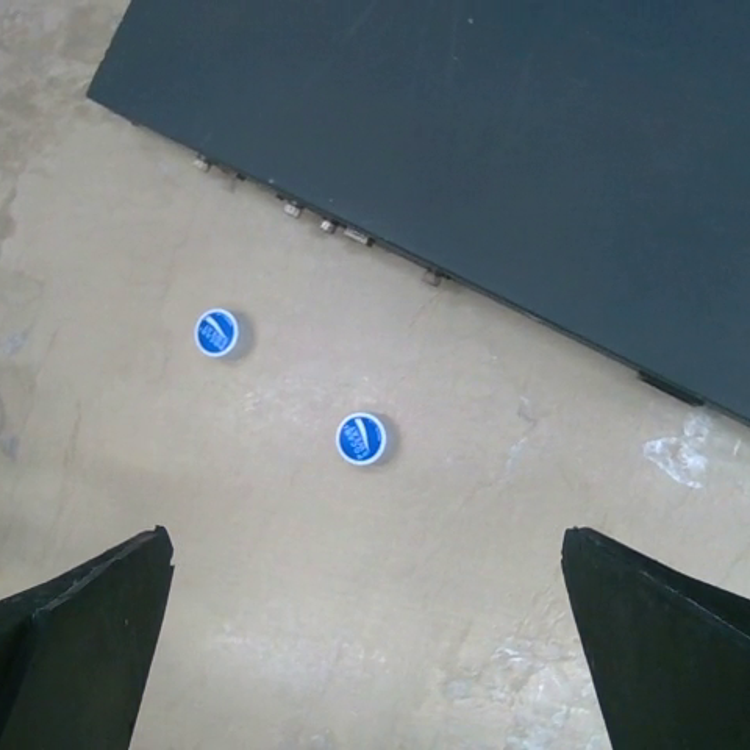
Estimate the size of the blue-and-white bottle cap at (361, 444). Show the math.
True size ≈ 2.8 cm
Edges: (361, 413), (361, 464)
Size in pixels = 464 − 413 = 51 px
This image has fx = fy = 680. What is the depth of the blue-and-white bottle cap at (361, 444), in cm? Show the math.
Distance from the camera = focal length × true size ÷ size in pixels = 680 × 2.8 ÷ 51 = 37.3 cm
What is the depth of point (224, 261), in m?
0.42
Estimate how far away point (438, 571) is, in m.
0.37
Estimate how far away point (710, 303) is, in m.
0.30
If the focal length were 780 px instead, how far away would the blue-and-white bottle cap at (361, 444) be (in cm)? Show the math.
Distance from the camera = focal length × true size ÷ size in pixels = 780 × 2.8 ÷ 51 = 42.8 cm
